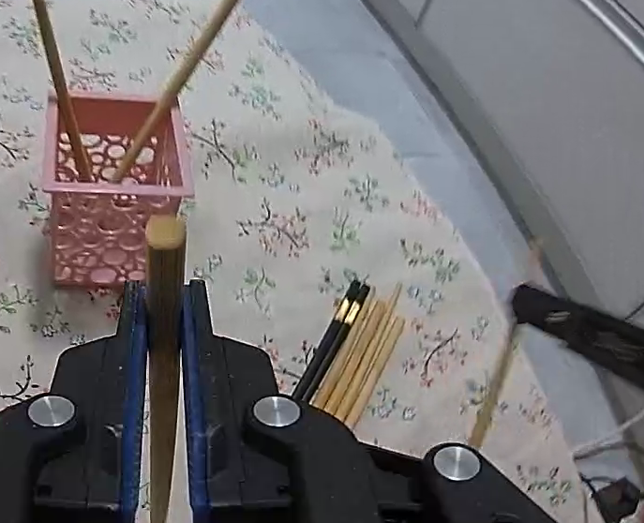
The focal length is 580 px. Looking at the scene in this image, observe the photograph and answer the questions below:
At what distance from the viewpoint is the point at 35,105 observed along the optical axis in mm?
400

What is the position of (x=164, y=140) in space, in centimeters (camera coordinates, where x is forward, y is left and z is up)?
(32.8, 9.3, 7.2)

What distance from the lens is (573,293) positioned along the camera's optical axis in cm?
90.6

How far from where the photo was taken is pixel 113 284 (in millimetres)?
350

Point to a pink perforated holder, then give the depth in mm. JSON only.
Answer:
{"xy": [117, 202], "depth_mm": 283}

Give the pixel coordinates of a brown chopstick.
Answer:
[166,352]

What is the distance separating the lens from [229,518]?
68 mm

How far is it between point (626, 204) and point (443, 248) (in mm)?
482

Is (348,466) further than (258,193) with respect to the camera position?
No

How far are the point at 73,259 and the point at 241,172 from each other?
17.3 centimetres

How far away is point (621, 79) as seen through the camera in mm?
762

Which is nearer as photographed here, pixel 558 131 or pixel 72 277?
pixel 72 277

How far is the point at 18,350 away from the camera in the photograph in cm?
30.1

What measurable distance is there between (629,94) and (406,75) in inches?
21.57

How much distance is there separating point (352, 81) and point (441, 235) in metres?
0.696

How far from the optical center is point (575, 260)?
88.9cm

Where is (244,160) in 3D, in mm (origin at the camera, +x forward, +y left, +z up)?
(460, 63, 81)

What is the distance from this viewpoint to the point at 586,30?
0.799m

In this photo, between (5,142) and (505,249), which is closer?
(5,142)
